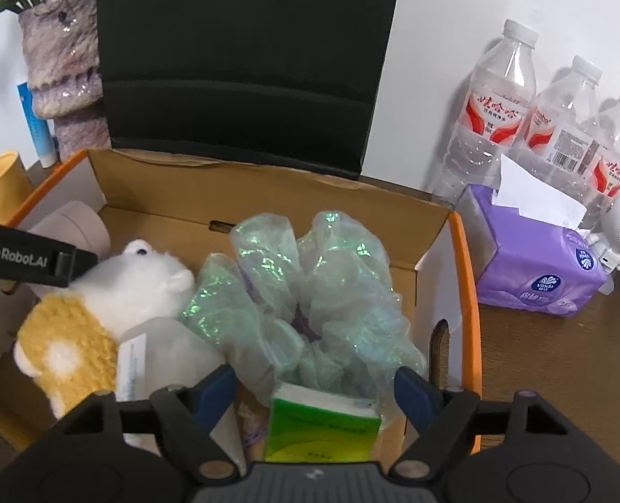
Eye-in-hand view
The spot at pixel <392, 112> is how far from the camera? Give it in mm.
roughly 339mm

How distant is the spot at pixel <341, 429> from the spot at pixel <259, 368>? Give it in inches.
roughly 1.9in

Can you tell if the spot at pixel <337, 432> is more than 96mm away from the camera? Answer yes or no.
yes

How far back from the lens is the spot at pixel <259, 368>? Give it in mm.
roughly 151mm

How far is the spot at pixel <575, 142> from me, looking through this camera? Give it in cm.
roughly 23.7cm

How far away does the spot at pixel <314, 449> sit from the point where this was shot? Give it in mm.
roughly 128mm

